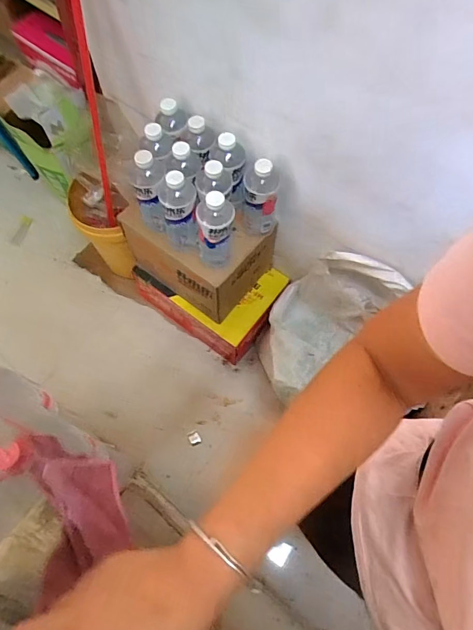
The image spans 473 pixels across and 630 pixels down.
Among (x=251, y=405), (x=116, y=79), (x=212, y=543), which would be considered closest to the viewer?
(x=212, y=543)

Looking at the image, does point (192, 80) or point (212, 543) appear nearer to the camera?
point (212, 543)

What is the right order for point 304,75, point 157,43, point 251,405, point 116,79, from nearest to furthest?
point 304,75
point 157,43
point 116,79
point 251,405

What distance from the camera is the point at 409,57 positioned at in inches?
23.00

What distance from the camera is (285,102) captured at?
814 millimetres

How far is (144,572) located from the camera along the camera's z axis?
27.5 centimetres

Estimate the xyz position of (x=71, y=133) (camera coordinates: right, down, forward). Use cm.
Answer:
(-51.4, -56.7, 126.4)

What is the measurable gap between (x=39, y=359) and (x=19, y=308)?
0.21 metres

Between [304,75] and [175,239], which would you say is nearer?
[304,75]

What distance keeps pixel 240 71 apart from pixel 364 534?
2.738 feet

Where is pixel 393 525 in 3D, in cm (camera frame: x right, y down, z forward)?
(14.1, 19.0, 36.6)

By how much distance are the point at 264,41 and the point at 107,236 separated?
28.74 inches

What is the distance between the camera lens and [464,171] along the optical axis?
66.7 cm

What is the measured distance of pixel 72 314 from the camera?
1.53 m

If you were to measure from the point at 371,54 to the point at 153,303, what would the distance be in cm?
104.6

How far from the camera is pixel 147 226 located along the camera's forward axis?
1.07 meters

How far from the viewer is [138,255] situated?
1.28 m

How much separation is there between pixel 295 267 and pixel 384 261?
1.100 feet

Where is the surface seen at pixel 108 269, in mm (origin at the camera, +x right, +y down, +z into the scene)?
(-478, -169, 1514)

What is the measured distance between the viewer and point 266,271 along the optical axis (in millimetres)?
1349

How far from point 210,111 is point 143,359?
2.744 ft

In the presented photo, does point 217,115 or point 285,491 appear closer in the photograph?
point 285,491

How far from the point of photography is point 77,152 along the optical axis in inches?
50.39
